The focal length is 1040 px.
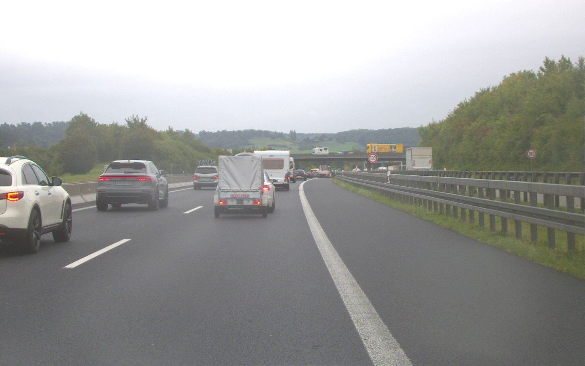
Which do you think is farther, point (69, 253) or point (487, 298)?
point (69, 253)

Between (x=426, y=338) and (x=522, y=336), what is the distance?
0.90 meters

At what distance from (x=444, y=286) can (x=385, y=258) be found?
148 inches

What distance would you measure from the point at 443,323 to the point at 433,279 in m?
3.89

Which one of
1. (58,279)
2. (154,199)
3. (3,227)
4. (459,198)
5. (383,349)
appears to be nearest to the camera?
(383,349)

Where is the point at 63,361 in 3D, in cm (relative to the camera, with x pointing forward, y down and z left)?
(818, 142, 178)

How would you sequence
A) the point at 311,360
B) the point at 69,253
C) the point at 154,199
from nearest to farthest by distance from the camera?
the point at 311,360, the point at 69,253, the point at 154,199

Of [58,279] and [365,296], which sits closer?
[365,296]

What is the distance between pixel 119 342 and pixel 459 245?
39.1 ft

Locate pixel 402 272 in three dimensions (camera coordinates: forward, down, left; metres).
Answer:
(15.06, 1.33, -1.62)

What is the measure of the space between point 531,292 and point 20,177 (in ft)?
28.4

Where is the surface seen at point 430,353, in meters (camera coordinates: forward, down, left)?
(8.54, 1.41, -1.14)

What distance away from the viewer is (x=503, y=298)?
12.0 meters

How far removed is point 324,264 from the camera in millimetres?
15988

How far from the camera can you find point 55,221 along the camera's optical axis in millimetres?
18574

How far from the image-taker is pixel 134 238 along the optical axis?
2097cm

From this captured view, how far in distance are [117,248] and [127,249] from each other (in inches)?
11.8

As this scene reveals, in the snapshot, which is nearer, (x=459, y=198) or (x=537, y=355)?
(x=537, y=355)

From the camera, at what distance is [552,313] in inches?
429

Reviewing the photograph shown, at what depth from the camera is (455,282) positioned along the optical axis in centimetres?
1376

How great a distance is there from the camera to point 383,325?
9985 millimetres

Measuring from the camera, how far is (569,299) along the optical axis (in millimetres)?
12012

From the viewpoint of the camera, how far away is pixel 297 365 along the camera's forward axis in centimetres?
792
